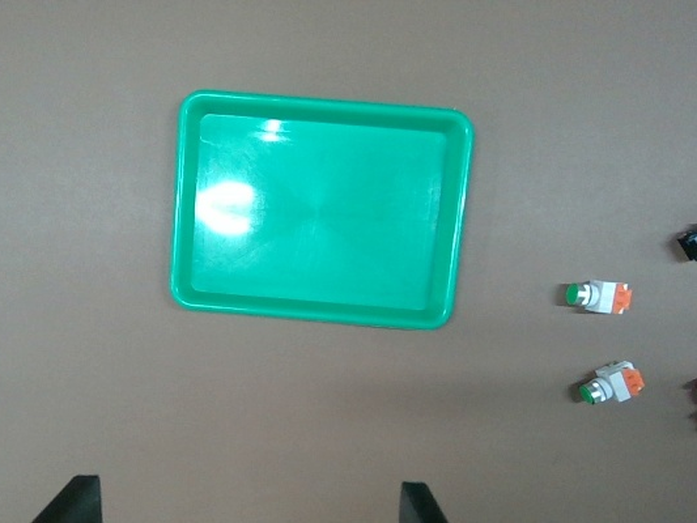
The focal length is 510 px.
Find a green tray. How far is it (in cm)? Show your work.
Location: (321, 208)
Edges: (175, 198), (462, 221)
Span in the image = √((462 − 175)² + (221 − 198)²) = 288 px
Physical span ≈ 33.5 cm
Depth = focal length × physical span ÷ span in the image = 510 × 33.5 ÷ 288 = 59.3 cm
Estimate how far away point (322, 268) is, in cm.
61.9
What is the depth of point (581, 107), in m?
0.588
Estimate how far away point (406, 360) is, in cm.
63.1
